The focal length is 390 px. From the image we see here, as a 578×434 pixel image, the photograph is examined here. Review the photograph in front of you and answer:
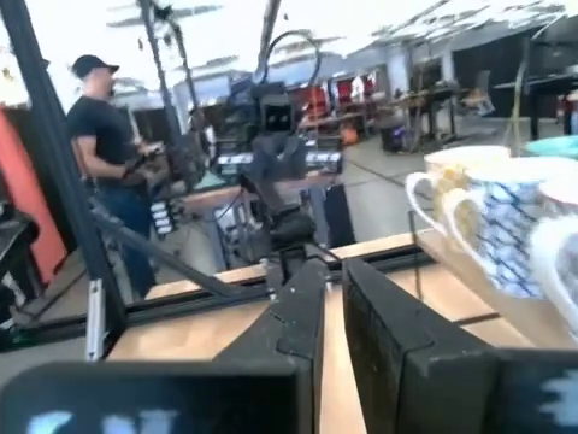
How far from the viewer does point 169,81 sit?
4.242 metres

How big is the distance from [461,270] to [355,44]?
4.905m

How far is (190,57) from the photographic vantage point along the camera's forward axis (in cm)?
423.1

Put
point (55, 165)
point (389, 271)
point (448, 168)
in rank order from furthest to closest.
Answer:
point (389, 271), point (55, 165), point (448, 168)

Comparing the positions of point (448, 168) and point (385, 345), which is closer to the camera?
point (385, 345)

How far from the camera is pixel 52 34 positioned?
3755mm

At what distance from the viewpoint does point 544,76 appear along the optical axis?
421.7 centimetres

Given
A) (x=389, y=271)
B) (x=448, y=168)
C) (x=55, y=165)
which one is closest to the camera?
(x=448, y=168)

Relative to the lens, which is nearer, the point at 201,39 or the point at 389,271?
the point at 389,271

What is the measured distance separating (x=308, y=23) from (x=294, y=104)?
460.2 cm

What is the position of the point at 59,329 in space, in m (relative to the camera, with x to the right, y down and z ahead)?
(-0.466, 0.229, 0.785)

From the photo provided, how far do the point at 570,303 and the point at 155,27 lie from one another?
15.196 feet

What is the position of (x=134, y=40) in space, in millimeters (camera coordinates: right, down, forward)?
(-1610, -1837, 4036)

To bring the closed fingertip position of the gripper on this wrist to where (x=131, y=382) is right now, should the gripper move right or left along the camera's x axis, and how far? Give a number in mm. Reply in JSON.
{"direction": "left", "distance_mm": 24}

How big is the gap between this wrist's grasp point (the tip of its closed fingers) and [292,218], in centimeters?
62.1

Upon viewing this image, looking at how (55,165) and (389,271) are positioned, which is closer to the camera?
(55,165)

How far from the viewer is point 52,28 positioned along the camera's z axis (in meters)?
3.756

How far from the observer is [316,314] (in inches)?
2.87

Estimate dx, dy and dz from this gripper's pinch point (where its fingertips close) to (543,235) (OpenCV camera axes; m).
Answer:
(0.142, -0.008, 0.123)

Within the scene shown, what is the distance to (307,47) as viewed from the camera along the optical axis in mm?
4267

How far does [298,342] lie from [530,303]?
0.331m

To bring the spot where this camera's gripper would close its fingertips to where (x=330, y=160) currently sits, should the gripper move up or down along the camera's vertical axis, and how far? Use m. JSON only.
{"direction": "up", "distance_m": 0.101}

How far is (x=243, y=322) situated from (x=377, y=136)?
473.2cm

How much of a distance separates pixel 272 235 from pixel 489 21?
4.984 metres

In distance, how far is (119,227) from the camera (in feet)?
2.404

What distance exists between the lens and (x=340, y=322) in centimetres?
62.5

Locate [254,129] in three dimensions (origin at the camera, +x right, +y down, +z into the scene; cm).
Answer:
(-4.9, -12.4, 55.5)
